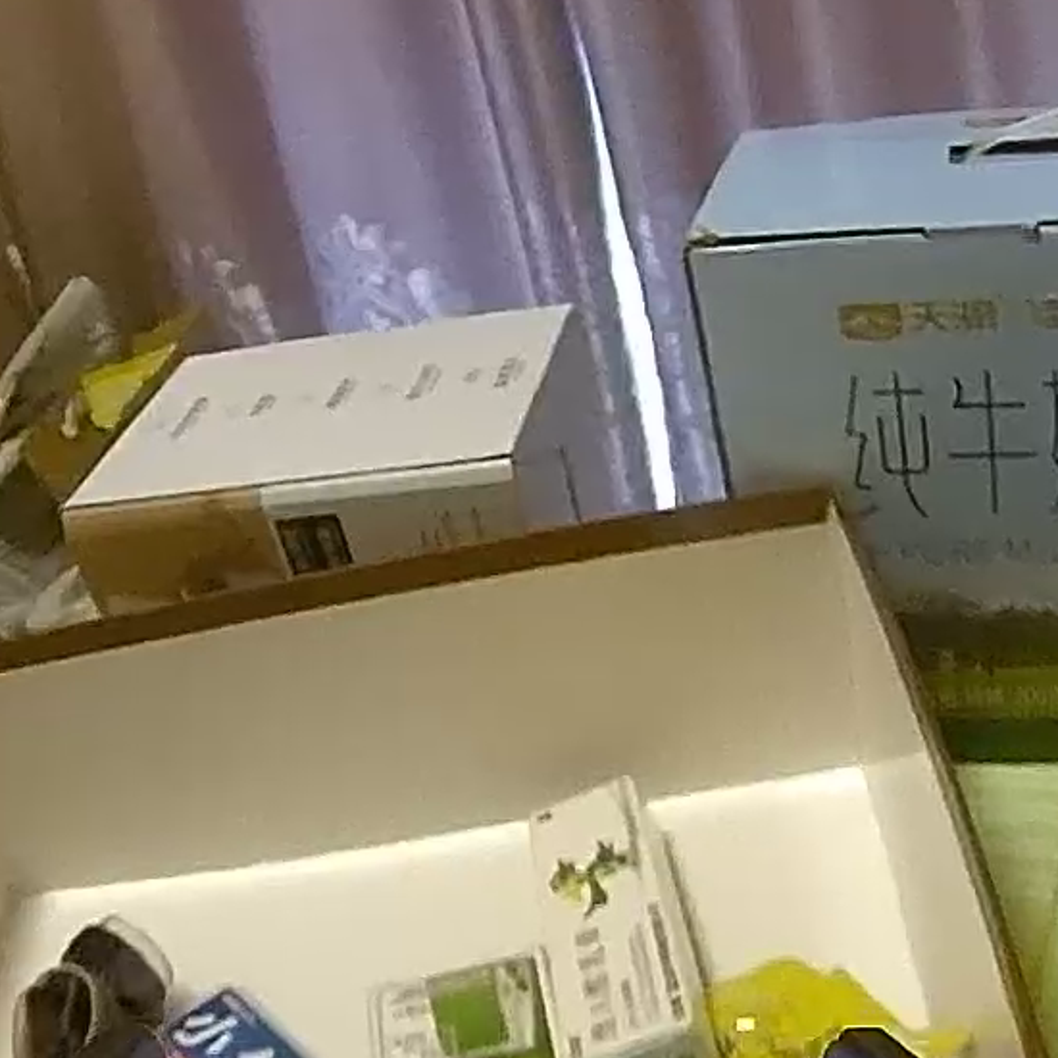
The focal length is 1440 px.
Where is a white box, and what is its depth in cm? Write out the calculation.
Position in the image: (279, 458)
Edges: (66, 502), (586, 402)
Apparent size = √((586 - 66)² + (502 - 402)²) = 530 px
True size ≈ 20.4 cm
Depth = focal length × true size / apparent size = 1440 × 20.4 / 530 = 55.4 cm
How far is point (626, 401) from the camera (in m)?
1.540
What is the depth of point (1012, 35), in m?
1.203
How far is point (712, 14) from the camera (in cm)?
129.7
